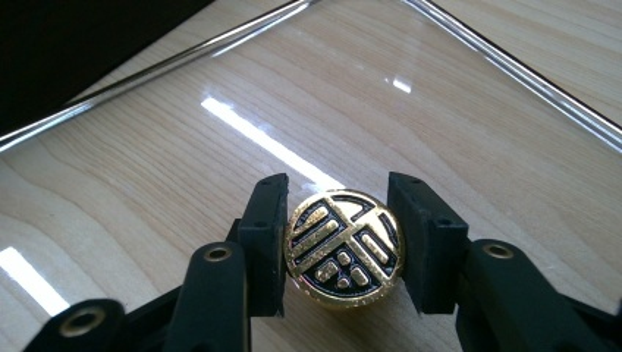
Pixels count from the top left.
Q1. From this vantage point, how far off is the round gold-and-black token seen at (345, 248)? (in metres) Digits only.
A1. 0.080

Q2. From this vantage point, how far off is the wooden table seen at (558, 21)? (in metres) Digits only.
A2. 0.168

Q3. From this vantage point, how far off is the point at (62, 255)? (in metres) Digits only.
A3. 0.114

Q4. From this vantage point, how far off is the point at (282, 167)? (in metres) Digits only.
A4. 0.130

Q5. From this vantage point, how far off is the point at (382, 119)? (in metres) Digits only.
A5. 0.140

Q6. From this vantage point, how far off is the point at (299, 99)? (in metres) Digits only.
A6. 0.146

